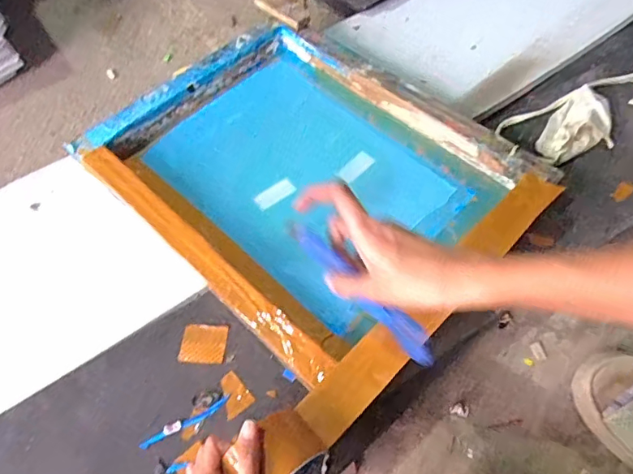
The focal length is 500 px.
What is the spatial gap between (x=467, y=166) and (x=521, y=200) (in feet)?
0.309

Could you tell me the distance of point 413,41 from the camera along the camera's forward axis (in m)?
0.756

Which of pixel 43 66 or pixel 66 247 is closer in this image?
pixel 66 247

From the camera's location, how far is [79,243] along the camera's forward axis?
0.595m

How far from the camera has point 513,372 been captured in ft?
1.841

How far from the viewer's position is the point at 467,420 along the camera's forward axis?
540mm

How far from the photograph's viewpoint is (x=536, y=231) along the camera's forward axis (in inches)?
22.66

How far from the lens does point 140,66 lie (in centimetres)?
79.9

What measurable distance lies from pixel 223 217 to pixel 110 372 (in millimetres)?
208

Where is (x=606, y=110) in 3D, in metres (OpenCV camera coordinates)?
(0.371, -0.161, 0.639)

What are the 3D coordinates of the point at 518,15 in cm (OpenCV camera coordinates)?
(31.9, -34.9, 78.6)

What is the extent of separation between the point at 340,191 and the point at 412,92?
330 mm

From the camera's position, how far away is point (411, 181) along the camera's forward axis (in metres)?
0.613

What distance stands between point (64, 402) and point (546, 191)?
53.6cm

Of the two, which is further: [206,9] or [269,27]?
[206,9]

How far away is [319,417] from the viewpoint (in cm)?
44.3

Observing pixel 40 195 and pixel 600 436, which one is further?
pixel 40 195

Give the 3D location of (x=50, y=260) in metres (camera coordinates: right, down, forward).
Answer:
(-0.314, 0.027, 0.589)

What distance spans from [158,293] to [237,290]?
4.17 inches

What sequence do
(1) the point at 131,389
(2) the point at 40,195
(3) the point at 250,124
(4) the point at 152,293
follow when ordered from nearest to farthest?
(1) the point at 131,389 < (4) the point at 152,293 < (2) the point at 40,195 < (3) the point at 250,124

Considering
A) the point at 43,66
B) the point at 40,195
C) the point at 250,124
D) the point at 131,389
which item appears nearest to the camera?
the point at 131,389

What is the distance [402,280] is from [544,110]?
0.437m

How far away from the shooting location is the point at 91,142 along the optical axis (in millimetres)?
612
